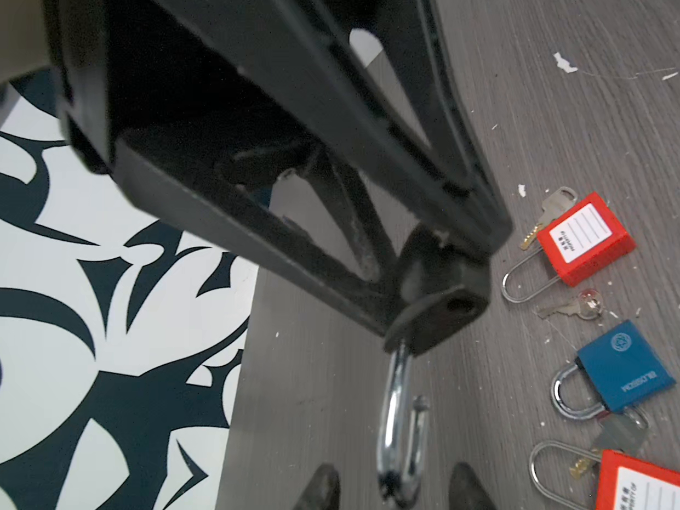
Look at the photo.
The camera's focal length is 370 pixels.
What depth does the camera see the red lock at (587, 238) at in cm? Digits only.
Answer:
23.3
Let me know the depth of the blue padlock. (Unit: cm) Digits only.
Answer:
20.4
Taking depth into account, what's the distance between the blue padlock at (620, 364) and the red lock at (587, 238) in cm? Digits only.
Answer:
7.4
I need the length of the blue padlock. (Unit: cm) Digits only.
Answer:
6.2
